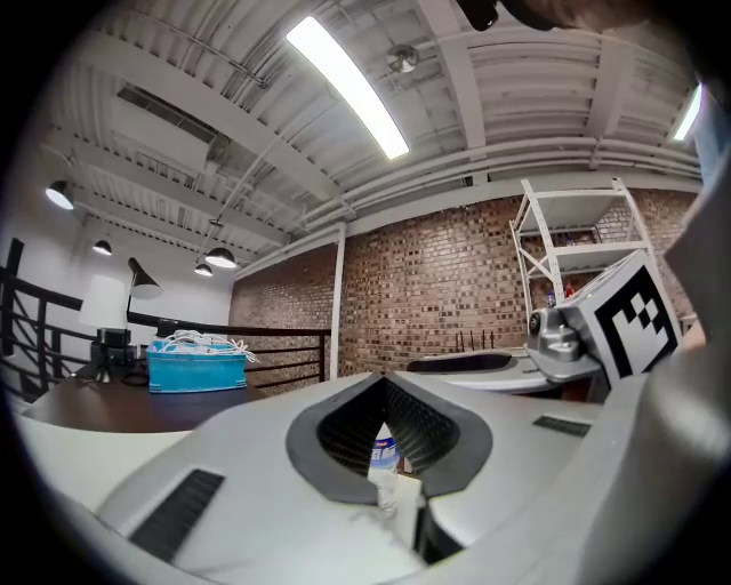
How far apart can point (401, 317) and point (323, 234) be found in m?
1.781

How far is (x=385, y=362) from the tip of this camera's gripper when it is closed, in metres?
1.854

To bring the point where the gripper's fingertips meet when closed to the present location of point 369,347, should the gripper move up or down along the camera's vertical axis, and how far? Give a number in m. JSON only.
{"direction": "down", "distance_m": 0.624}

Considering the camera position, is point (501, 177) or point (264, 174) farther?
point (264, 174)

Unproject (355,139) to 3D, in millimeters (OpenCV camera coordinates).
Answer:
(-199, -1569, 1469)

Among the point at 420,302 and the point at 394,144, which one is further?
the point at 420,302

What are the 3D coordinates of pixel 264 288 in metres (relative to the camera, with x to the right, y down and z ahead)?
(-2.416, -0.020, 3.406)

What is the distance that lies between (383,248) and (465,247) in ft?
3.183

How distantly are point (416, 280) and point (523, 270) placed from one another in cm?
104.7

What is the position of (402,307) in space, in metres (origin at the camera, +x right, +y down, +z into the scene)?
(0.305, 0.203, 1.860)

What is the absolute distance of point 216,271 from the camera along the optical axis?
3.635 meters

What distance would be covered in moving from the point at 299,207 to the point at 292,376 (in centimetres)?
258.0

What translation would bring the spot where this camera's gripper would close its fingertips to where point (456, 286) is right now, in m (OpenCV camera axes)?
(0.805, -0.085, 1.517)

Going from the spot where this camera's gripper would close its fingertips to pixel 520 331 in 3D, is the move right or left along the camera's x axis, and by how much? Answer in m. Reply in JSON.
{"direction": "right", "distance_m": 1.286}

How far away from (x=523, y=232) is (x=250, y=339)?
476.1cm

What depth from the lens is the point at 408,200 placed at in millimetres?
2099

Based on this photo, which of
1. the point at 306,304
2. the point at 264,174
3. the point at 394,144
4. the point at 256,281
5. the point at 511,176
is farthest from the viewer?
the point at 256,281

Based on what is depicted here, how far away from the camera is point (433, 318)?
1682 millimetres

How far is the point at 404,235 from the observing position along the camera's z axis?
6.624 ft

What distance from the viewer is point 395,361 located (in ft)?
5.756

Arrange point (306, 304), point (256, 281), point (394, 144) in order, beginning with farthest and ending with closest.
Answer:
point (256, 281)
point (306, 304)
point (394, 144)

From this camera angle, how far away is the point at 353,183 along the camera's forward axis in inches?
82.71

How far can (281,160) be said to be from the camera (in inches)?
55.92

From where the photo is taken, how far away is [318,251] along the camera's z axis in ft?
9.035

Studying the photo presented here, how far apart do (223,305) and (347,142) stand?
192.25 inches

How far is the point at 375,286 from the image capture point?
2.082 meters

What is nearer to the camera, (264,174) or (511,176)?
(511,176)
